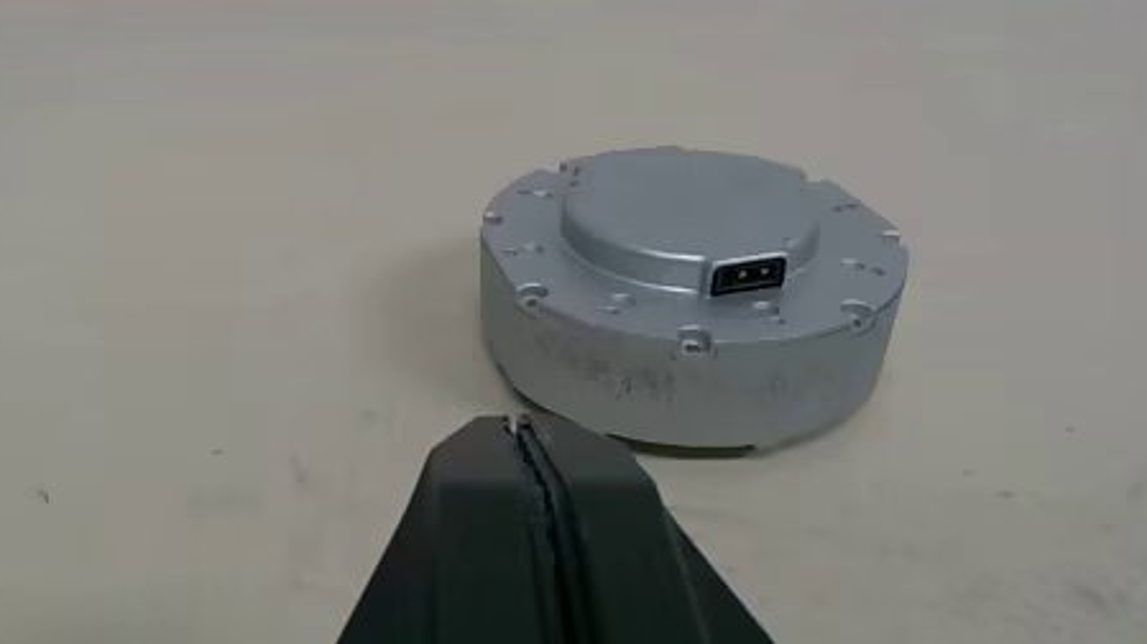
Query: Ignore everything else; how wide is the housing at (688, 371)? Answer in mm. No need to be exact.
Result: 82 mm
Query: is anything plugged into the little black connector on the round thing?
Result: no, the connector is empty with nothing plugged in.
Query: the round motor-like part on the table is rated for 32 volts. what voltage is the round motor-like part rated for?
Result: 32 volts
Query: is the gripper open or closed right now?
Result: closed, or very nearly
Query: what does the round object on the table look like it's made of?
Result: it looks like it's made of silvery grey metal.
